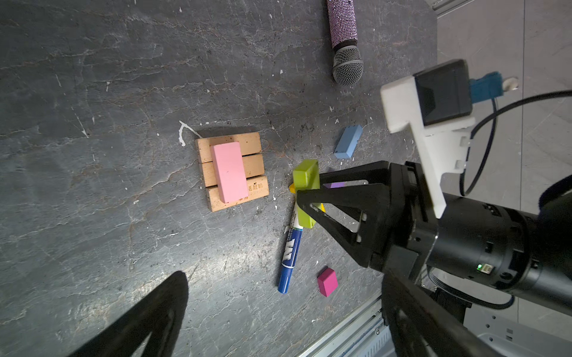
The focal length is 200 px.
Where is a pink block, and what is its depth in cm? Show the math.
Location: (227, 156)
Edges: (215, 175), (244, 169)
Size in the image = sqrt((244 - 215)^2 + (175 - 169)^2) = 30 px
True size: about 3.1 cm
Distance from the camera = focal length * true size / size in the image = 200 * 3.1 / 30 = 20.7 cm
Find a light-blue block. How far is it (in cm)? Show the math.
Location: (352, 133)
Edges: (340, 158), (355, 125)
Size in the image = sqrt((355 - 340)^2 + (158 - 125)^2) = 36 px
True size: about 6.4 cm
Distance from the camera = focal length * true size / size in the image = 200 * 6.4 / 36 = 35.6 cm
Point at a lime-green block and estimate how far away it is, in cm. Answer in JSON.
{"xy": [307, 174], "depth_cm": 18.6}
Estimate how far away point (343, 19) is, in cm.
31.3
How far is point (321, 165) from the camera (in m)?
0.340
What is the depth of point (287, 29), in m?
0.293
